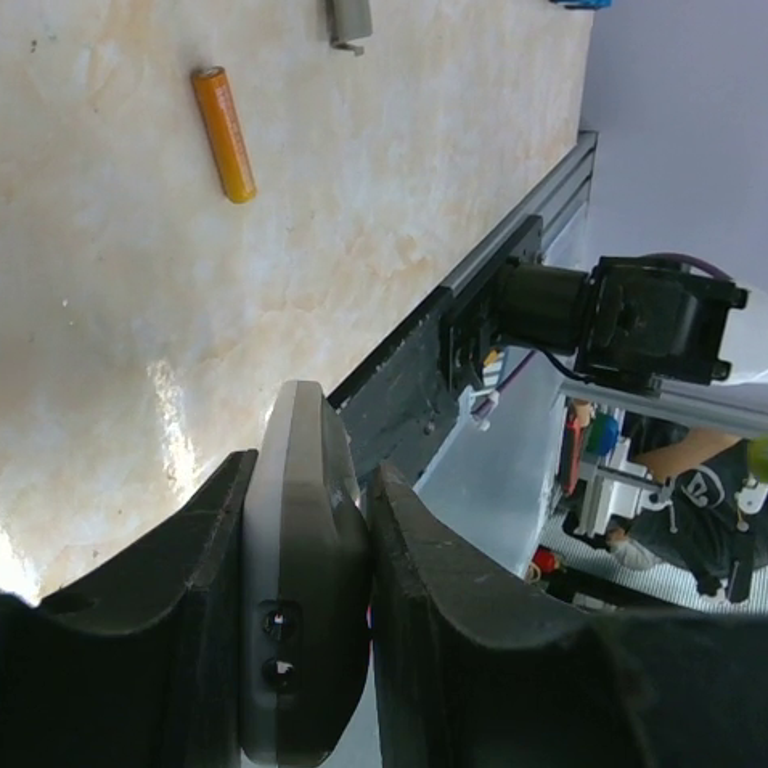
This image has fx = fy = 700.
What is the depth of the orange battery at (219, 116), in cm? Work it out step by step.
Real size ≈ 4.3 cm
Edges: (206, 70), (244, 201)
Size in pixels = √((244 − 206)² + (201 − 70)²) = 136 px
Distance = focal length × real size ÷ size in pixels = 700 × 4.3 ÷ 136 = 22.1 cm
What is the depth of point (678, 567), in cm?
141.5
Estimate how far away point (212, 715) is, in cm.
8.1
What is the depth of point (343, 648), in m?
0.106
